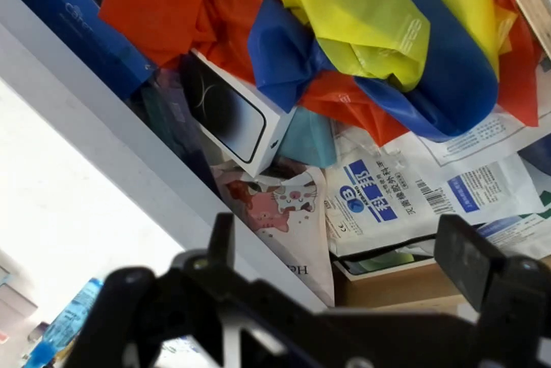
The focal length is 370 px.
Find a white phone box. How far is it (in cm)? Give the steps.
Position in the image: (235, 112)
Edge pixels: (183, 90), (280, 145)
Size in the image = √((280 − 183)² + (145 − 90)²) = 112 px
Actual size ≈ 12.7 cm
Distance = focal length × actual size / size in the image = 370 × 12.7 / 112 = 42.0 cm
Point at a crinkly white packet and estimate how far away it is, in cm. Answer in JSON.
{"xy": [419, 199], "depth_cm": 38.7}
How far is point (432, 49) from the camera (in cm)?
28.7
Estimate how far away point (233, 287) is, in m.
0.098
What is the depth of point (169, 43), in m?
0.366
